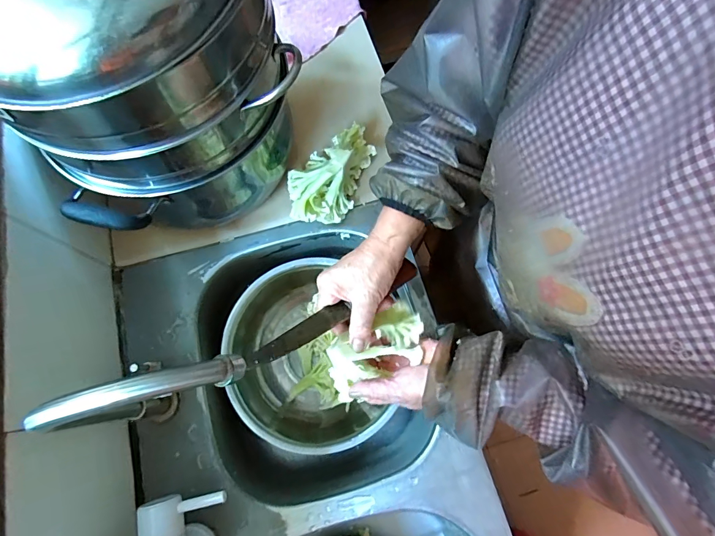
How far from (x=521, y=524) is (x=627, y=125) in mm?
1182

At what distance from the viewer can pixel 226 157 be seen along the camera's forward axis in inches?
15.71

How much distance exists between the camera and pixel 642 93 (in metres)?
0.213

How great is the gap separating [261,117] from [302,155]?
7.61 inches

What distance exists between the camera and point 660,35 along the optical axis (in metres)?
0.198

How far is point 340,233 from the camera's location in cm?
55.6

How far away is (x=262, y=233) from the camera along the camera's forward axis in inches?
21.50

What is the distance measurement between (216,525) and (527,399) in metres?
0.378

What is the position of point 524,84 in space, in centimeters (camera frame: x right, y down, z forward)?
(13.2, -14.6, 30.6)

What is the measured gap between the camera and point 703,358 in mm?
217

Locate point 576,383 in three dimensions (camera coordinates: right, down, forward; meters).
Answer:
(0.198, 0.104, 0.361)

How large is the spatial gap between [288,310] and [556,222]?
0.436 meters

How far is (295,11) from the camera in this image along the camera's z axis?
64.3 centimetres

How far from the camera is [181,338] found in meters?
0.503

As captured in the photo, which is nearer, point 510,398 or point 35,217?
point 510,398

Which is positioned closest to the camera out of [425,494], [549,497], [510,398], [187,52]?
[187,52]

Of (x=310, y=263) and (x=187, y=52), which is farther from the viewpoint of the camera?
(x=310, y=263)

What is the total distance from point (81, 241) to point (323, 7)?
54.3 cm

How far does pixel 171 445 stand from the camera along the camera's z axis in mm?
470

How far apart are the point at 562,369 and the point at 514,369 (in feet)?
0.142

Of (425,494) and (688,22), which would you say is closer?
(688,22)

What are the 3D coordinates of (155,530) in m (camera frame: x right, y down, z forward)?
(-0.197, 0.256, 0.374)

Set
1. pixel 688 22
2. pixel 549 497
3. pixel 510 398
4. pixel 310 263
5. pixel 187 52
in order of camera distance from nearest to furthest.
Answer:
pixel 688 22 → pixel 187 52 → pixel 510 398 → pixel 310 263 → pixel 549 497
